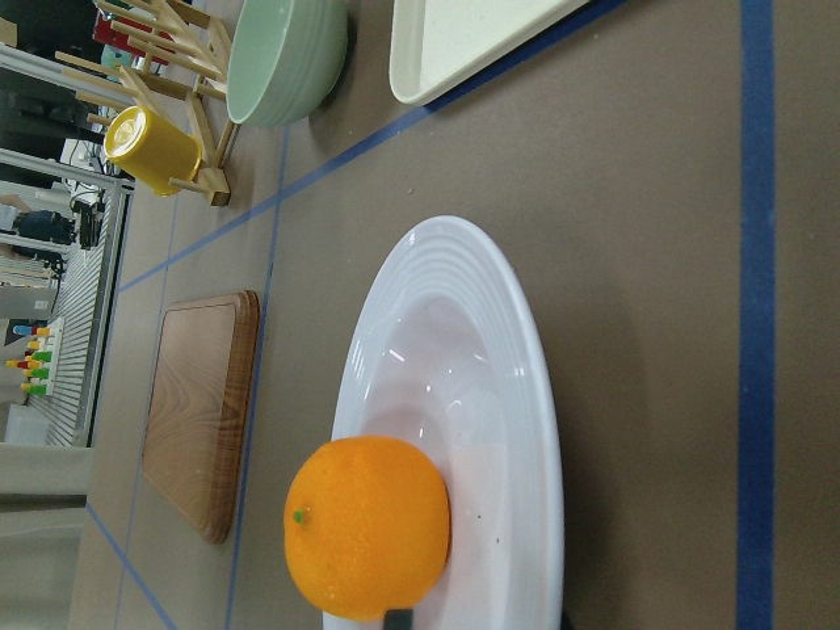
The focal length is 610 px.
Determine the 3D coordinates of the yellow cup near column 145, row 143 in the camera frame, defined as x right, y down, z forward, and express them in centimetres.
(-27.5, -16.9, 60.4)

